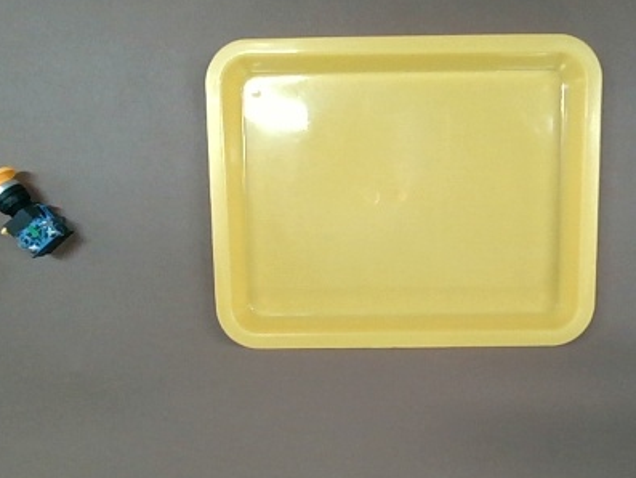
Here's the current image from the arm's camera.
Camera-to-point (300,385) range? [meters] 0.580
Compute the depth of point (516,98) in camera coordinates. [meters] 0.542
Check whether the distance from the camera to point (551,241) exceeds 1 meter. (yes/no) no
